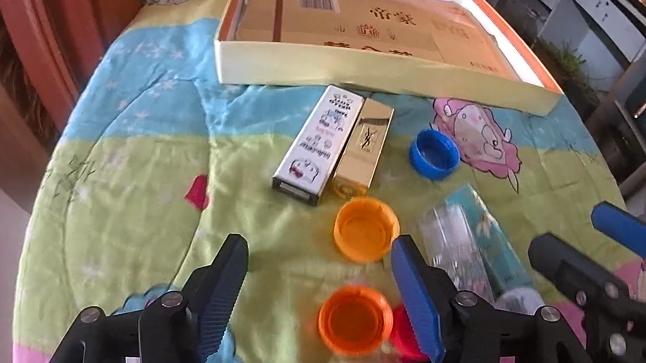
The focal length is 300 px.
Input: If the robot grabbed at the view's centre and missed the teal box seen at 492,242, on which side of the teal box seen at 492,242 did that attempt land, left or right?
Options: left | right
Output: left
Input: Would swinging the camera left bring the teal box seen at 492,242 closer to the middle of the image?
Options: yes | no
Output: no
